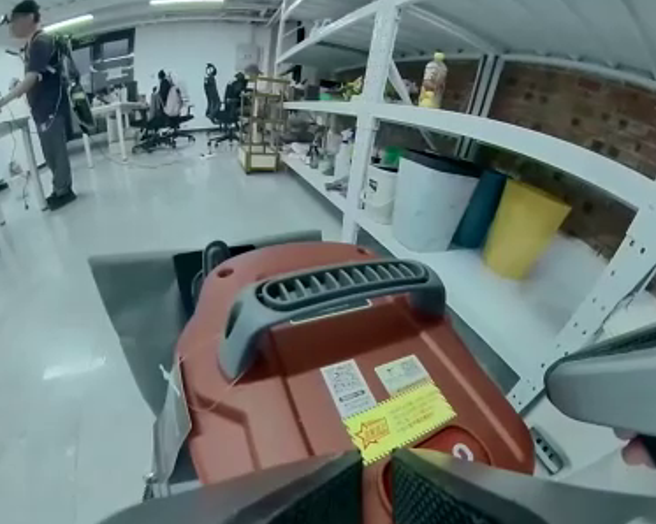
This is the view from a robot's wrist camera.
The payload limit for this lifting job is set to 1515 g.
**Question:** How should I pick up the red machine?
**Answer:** Grip it by the grey handle on top and lift it steadily, keeping it level.

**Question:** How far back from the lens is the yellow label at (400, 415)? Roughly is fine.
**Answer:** roughly 11 cm

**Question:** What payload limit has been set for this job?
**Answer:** The payload limit is set to 1515 g.

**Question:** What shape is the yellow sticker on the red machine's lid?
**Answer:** Roughly rectangular with zigzag edges

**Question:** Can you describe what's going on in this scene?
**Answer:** A gripper is positioned over a red machine with a grey carry handle, beside white metal shelving that holds buckets, bins and bottles. Behind it is a bright room with a glossy pale floor, desks and office chairs. A person wearing a cap and a backpack-like rig stands at a table on the left.

